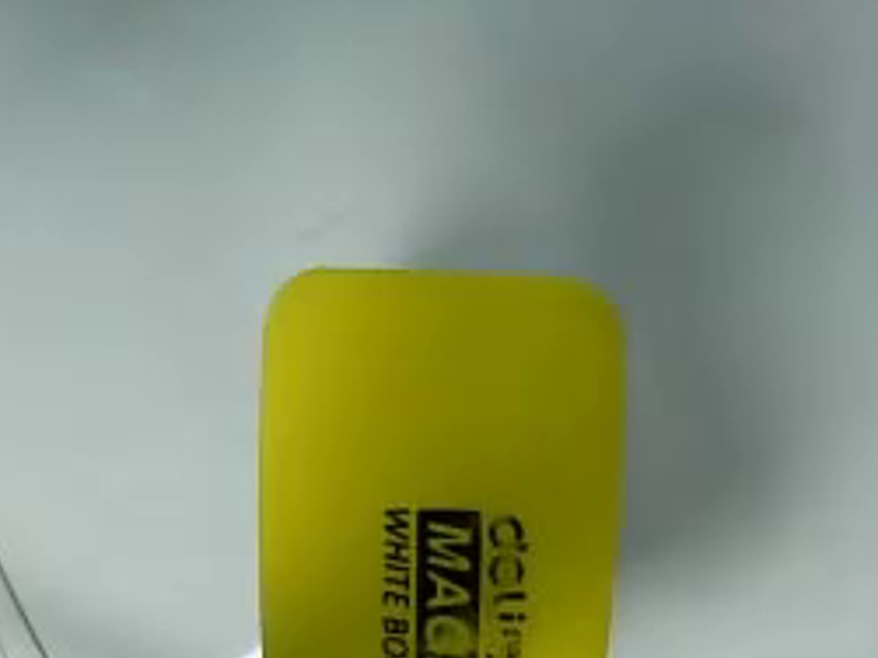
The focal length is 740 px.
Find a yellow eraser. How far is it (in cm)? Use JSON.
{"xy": [445, 418], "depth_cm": 9.1}
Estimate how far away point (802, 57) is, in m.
0.177
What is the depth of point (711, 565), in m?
0.174
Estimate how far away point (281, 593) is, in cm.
9.1
